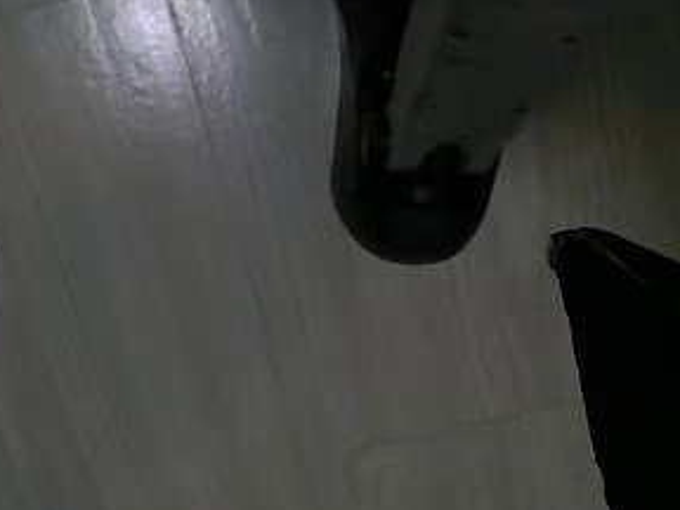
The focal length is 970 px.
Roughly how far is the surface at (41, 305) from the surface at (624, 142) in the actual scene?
Approx. 288 mm.
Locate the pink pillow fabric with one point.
I can't see the pink pillow fabric here.
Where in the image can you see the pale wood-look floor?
(123, 376)
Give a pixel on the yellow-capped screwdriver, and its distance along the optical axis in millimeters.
I can't answer that: there isn't a yellow-capped screwdriver in the photo.
